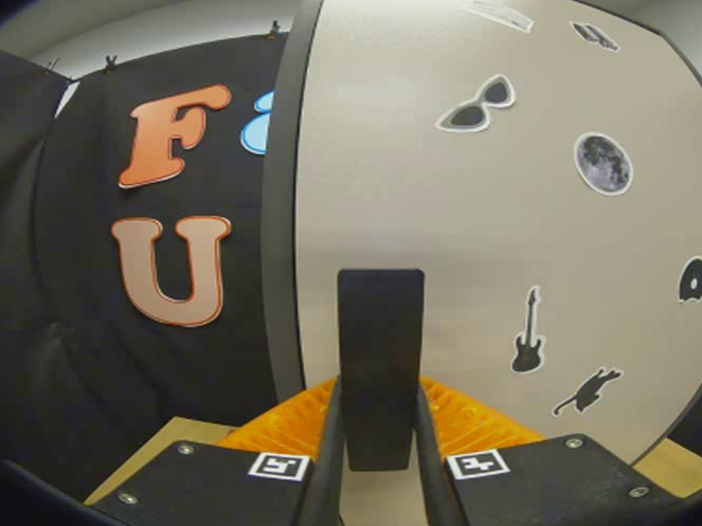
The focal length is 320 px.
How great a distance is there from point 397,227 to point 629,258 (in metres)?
0.16

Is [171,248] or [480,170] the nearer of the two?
[480,170]

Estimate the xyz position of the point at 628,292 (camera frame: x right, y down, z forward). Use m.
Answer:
(0.182, 0.021, 0.147)

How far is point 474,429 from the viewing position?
3.59 inches

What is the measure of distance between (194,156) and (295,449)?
729mm

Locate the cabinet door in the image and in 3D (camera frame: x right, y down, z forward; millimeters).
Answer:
(520,212), at (87, -31, 148)

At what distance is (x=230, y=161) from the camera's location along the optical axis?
637 millimetres

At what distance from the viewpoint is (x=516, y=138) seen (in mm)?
143

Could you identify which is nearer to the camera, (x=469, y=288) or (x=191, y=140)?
(x=469, y=288)

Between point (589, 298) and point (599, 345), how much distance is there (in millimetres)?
42

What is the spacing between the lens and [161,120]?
0.60 metres

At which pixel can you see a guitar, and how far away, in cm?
(527,345), 15.6 cm

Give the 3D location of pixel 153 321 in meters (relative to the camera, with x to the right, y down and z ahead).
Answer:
(-0.489, 0.157, 0.654)

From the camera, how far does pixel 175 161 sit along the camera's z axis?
2.041 ft

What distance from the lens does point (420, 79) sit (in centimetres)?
14.3

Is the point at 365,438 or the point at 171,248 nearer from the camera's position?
the point at 365,438

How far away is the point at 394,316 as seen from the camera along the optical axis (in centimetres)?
12.7

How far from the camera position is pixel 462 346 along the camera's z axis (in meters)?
0.16

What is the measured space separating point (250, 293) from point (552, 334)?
24.04 inches

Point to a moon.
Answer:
[604, 163]

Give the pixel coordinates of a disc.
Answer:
(693,280)

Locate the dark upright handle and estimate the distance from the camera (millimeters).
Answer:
(380, 361), 128 millimeters
